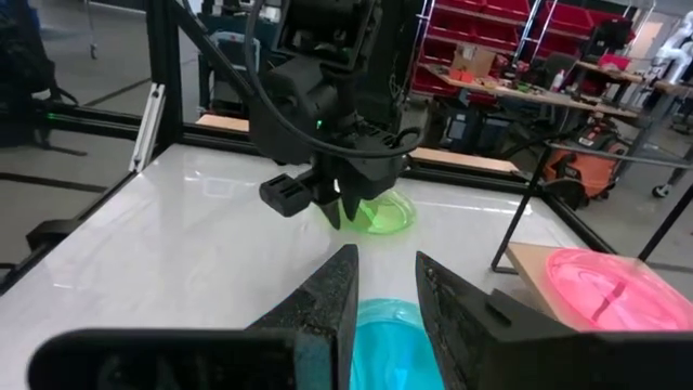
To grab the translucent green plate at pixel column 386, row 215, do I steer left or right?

right

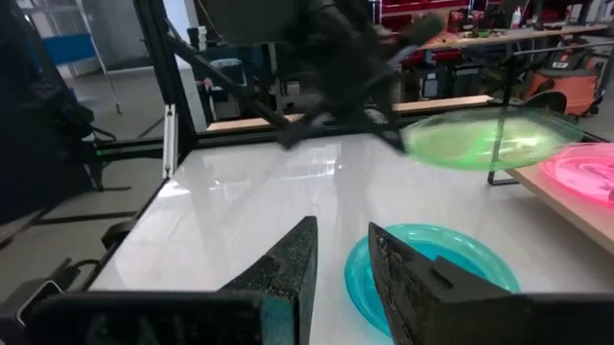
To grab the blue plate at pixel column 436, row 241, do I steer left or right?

right

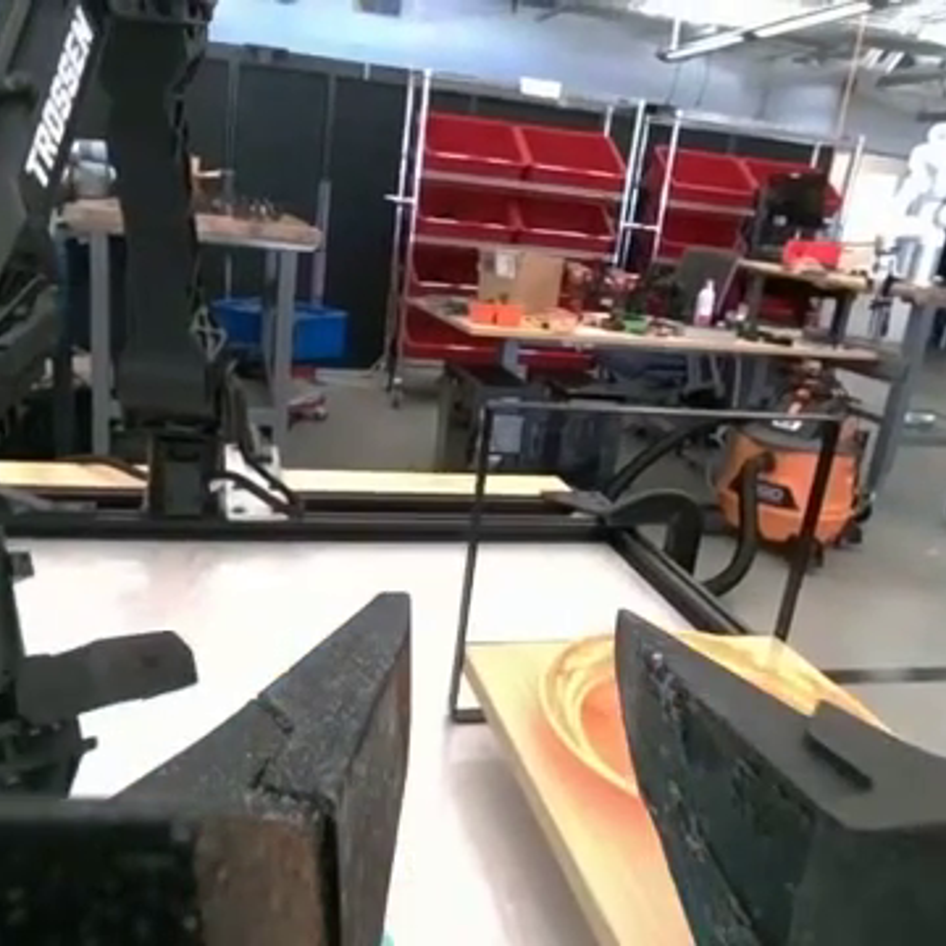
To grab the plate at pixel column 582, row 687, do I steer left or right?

right

